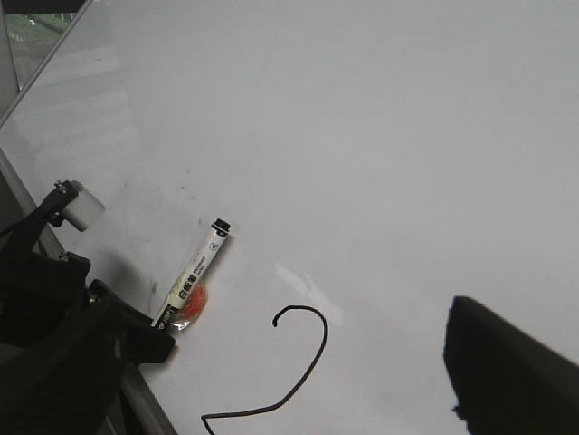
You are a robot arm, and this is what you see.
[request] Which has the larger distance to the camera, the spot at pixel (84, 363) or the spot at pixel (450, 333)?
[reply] the spot at pixel (450, 333)
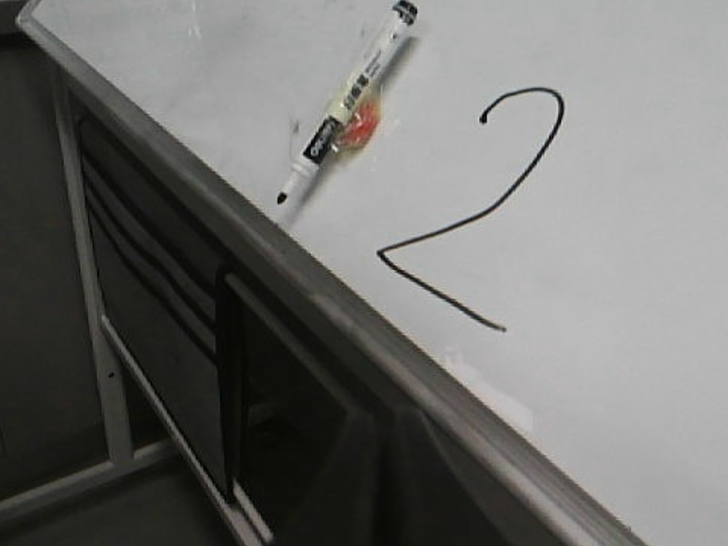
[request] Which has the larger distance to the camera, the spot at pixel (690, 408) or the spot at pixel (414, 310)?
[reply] the spot at pixel (414, 310)
